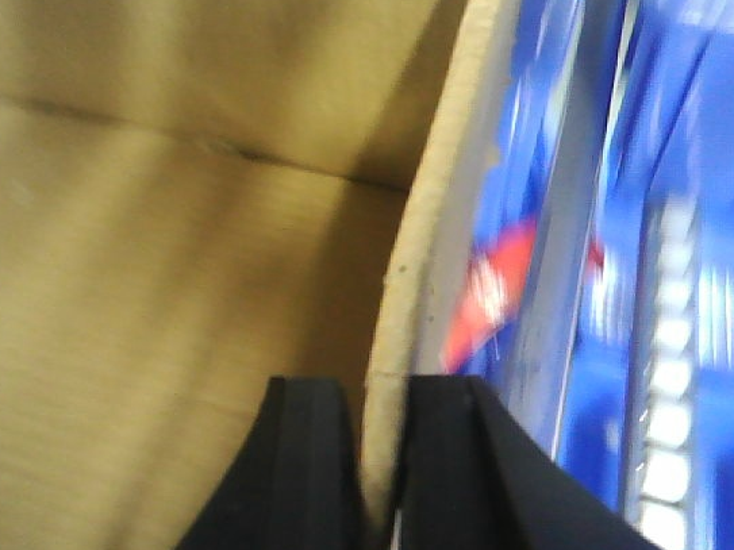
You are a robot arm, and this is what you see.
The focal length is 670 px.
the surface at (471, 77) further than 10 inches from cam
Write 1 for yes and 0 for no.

0

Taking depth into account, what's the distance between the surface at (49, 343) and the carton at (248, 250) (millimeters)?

approximately 99 millimeters

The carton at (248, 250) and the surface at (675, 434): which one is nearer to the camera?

the carton at (248, 250)

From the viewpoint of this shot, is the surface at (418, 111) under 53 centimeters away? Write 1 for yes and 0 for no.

1

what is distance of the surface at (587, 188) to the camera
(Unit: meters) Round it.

approximately 0.45 meters

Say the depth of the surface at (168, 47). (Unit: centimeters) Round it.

approximately 31 centimeters

